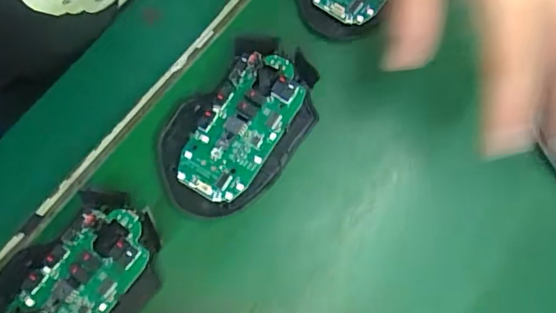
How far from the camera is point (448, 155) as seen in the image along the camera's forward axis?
311 millimetres

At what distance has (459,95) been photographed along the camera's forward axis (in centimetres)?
31.4

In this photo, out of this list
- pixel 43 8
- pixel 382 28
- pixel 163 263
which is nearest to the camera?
pixel 43 8

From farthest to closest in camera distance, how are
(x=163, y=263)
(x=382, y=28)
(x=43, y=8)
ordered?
(x=382, y=28) → (x=163, y=263) → (x=43, y=8)

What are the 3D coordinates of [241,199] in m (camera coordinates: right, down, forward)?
(-0.022, 0.026, 0.296)

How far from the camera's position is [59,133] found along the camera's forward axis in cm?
30.6

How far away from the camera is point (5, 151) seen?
30.1 centimetres

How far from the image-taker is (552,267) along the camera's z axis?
29.3 cm

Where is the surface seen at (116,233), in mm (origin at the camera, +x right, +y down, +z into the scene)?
(-93, 44, 286)

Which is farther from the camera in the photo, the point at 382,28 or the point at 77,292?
the point at 382,28

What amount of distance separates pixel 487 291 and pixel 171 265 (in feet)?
0.603

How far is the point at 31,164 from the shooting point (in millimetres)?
301

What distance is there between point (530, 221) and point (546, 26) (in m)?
0.121

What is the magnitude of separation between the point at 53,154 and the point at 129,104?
5.6 centimetres

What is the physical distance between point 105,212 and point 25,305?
0.213ft

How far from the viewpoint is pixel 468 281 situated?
29.1cm

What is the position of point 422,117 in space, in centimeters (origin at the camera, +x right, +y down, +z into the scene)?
(9.3, -2.5, 31.9)

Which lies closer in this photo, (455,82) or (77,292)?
(77,292)

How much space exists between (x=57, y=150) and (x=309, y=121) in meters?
0.156

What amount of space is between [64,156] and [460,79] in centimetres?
25.1

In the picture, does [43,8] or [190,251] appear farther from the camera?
[190,251]

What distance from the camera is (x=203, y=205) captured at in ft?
0.968

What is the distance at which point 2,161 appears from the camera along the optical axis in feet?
0.983
